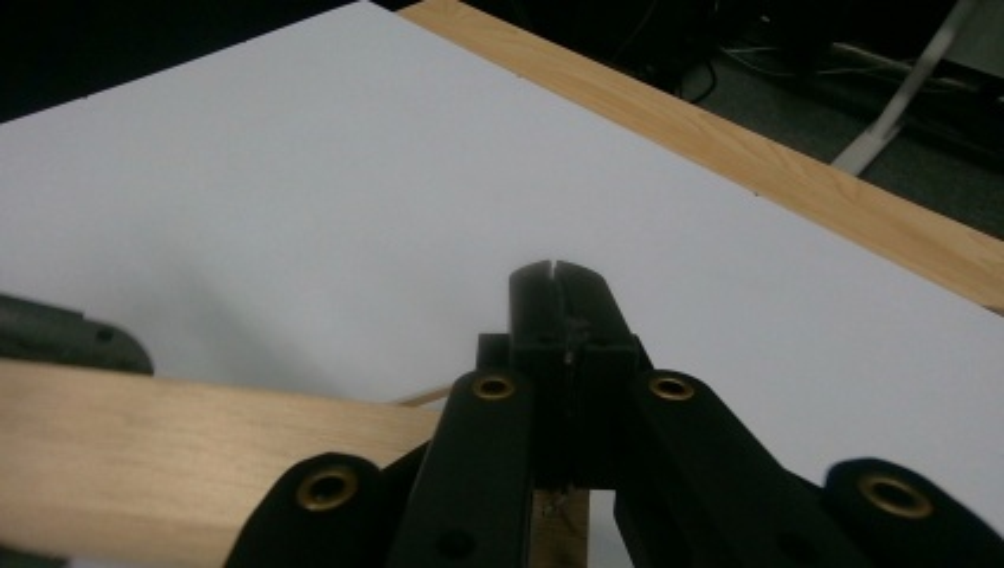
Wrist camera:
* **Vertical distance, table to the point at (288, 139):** 0 centimetres
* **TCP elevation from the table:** 12 centimetres
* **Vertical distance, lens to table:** 21 centimetres
